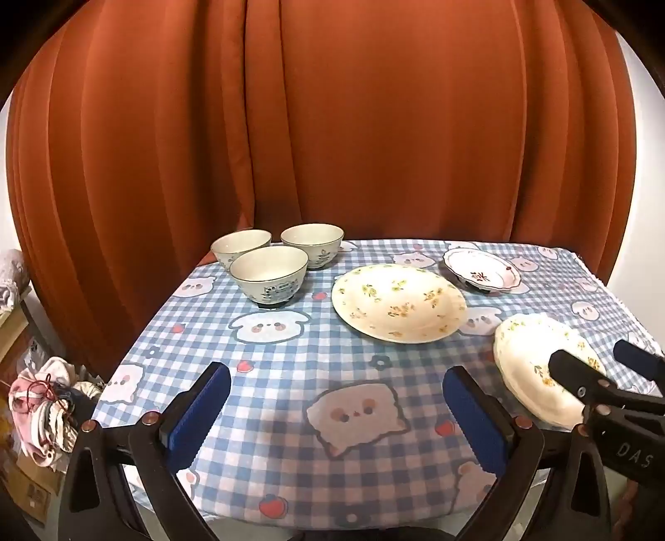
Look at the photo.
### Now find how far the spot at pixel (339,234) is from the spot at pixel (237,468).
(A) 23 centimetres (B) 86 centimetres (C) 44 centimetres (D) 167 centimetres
C

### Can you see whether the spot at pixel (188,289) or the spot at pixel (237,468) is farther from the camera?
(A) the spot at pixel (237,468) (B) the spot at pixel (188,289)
B

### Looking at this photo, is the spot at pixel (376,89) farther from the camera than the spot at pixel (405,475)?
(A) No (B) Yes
B

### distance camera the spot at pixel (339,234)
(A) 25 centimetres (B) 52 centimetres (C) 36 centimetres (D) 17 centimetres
B

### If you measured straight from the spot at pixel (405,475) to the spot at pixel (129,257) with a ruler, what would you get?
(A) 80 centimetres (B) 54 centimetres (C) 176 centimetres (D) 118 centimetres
A

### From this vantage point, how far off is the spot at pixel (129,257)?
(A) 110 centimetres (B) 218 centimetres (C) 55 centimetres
C

